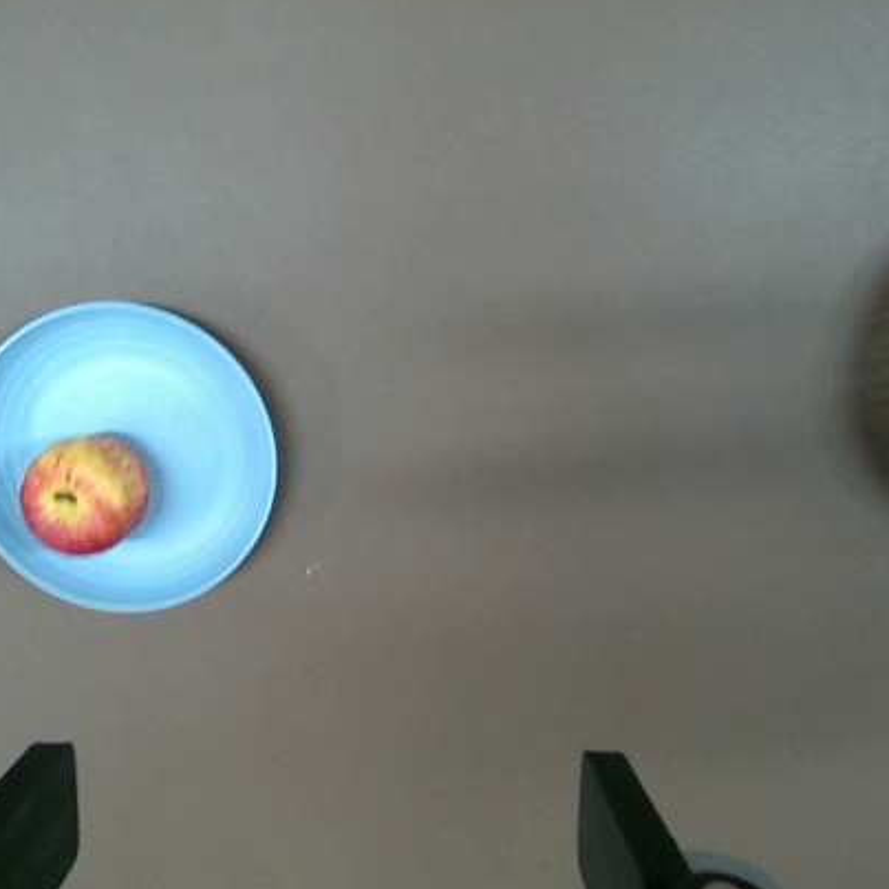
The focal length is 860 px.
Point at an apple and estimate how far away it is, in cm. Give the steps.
Pixel: (84, 490)
Edge pixels: (21, 507), (149, 485)
Span in the image = √((149 − 21)² + (507 − 485)²) = 130 px
Physical span ≈ 7.5 cm
Depth = focal length × physical span ÷ span in the image = 860 × 7.5 ÷ 130 = 49.6 cm
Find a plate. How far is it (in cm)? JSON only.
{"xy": [168, 393], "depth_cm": 54.9}
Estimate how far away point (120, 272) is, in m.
0.533
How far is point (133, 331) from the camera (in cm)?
53.4
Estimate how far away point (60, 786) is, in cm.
14.4
